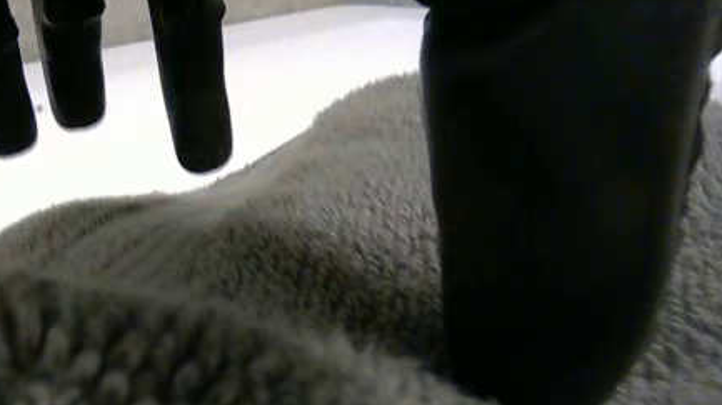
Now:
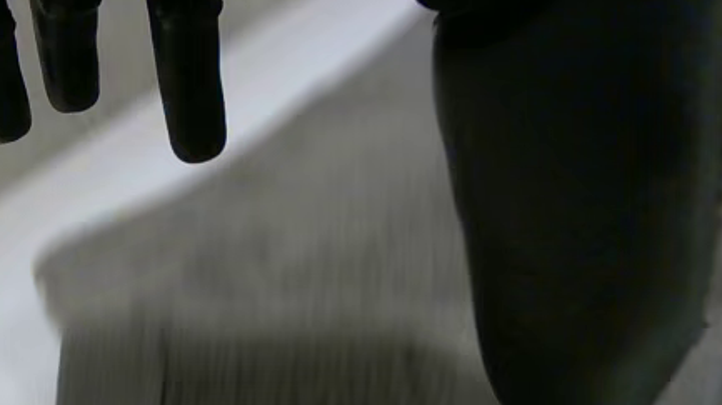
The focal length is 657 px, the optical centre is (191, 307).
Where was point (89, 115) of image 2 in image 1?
out of view
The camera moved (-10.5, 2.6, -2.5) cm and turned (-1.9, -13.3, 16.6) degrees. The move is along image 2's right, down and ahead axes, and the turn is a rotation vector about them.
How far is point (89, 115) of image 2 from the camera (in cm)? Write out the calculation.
Same point in image 1: out of view, so can't triangulate
Estimated depth ≈ 68.7 cm
